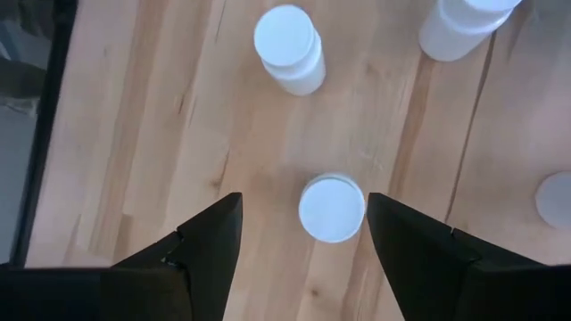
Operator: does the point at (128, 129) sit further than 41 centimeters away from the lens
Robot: nope
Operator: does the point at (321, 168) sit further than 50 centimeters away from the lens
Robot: nope
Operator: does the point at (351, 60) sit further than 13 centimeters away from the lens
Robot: yep
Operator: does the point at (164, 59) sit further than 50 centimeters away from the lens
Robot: nope
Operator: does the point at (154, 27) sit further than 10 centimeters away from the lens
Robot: yep
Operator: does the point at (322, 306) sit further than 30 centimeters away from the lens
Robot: nope
